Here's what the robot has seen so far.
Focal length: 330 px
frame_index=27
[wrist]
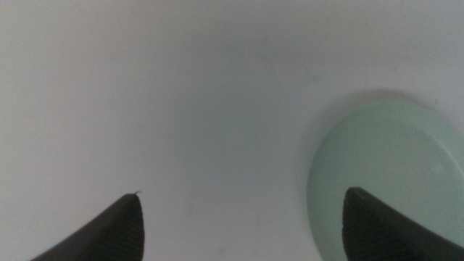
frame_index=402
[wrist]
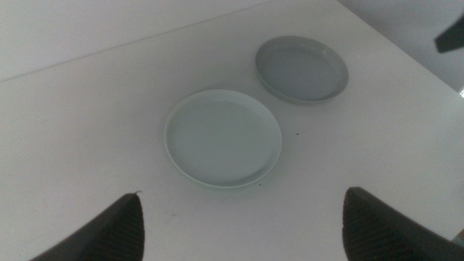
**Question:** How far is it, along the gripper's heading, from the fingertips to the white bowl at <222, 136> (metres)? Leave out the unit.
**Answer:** 0.396

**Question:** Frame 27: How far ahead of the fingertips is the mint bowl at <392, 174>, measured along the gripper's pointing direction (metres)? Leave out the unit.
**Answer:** 0.170

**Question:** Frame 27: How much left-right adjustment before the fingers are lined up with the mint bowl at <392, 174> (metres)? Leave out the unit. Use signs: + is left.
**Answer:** -0.145

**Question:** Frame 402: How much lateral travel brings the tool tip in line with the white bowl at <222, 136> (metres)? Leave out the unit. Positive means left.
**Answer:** 0.018

